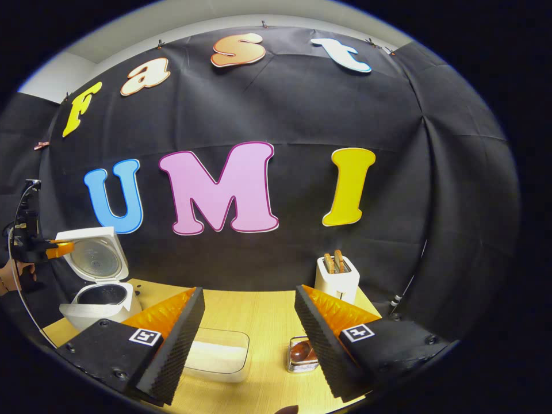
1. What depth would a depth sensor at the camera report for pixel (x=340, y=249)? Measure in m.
0.651 meters.
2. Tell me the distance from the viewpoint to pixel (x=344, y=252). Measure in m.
0.654 meters.
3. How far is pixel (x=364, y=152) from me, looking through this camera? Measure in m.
0.536 meters.
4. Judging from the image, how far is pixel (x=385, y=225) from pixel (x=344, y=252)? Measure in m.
0.199 meters.
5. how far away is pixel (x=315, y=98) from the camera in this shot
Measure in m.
0.487 meters.
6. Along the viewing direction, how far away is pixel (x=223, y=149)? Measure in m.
0.498 meters.
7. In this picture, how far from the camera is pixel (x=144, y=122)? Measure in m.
0.437 meters.
